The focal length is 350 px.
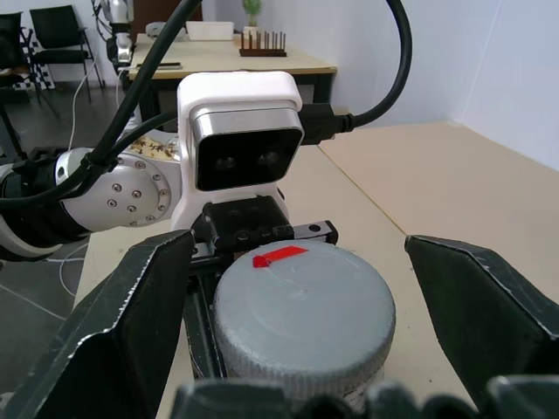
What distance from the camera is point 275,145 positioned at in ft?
0.453

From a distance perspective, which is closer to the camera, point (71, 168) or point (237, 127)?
point (237, 127)

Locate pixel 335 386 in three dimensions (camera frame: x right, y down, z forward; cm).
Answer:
(1.3, 3.9, 7.5)

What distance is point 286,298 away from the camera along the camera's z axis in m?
0.093

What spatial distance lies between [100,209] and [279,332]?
0.600 feet

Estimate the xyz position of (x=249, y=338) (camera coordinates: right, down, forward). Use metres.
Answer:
(-0.006, 0.031, 0.082)

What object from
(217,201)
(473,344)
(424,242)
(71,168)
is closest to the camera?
(473,344)

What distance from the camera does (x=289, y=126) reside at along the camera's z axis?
0.131m

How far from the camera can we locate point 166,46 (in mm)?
133

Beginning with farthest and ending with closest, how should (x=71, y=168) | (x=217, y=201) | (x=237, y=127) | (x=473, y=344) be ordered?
(x=71, y=168)
(x=217, y=201)
(x=237, y=127)
(x=473, y=344)

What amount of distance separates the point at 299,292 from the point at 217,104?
0.073 metres

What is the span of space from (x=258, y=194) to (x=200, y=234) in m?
0.034

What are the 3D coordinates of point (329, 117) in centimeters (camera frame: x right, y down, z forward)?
(2.4, -4.1, 15.3)

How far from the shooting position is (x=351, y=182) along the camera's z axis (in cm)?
56.0

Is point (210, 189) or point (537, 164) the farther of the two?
point (537, 164)

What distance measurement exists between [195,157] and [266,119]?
0.031 m

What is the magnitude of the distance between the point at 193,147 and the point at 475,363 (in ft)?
0.357

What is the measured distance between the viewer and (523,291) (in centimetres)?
6.4

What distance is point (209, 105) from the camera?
0.124 m

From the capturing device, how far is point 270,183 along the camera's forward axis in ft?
0.547

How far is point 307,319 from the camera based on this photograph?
0.285 ft

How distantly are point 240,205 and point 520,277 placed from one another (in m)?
0.116
